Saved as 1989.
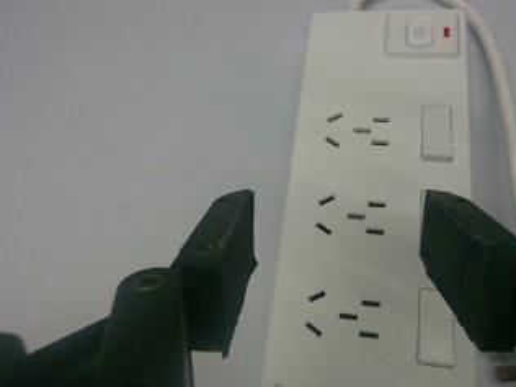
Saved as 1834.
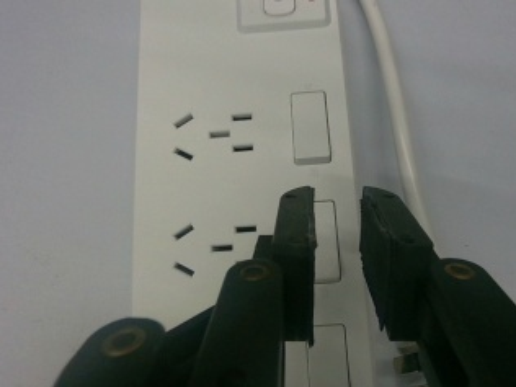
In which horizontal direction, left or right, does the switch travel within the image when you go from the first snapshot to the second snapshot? left
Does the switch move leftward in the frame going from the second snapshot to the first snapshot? no
